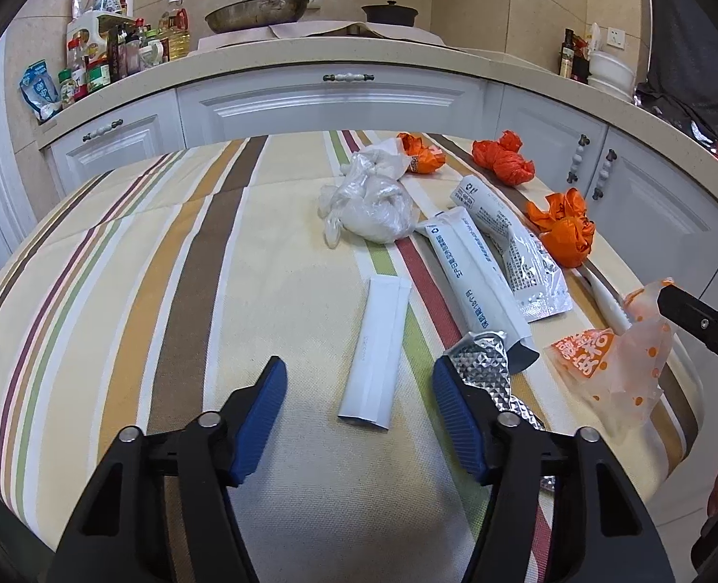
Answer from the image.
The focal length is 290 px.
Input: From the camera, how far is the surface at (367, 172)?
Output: Somewhere near 0.190 metres.
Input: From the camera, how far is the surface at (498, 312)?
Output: Somewhere near 0.120 metres.
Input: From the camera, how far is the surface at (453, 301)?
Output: Somewhere near 0.159 metres.
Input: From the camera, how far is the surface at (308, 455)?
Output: Somewhere near 0.099 metres.
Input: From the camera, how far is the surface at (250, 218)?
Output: Somewhere near 0.217 metres.
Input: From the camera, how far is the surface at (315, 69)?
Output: Somewhere near 0.509 metres.
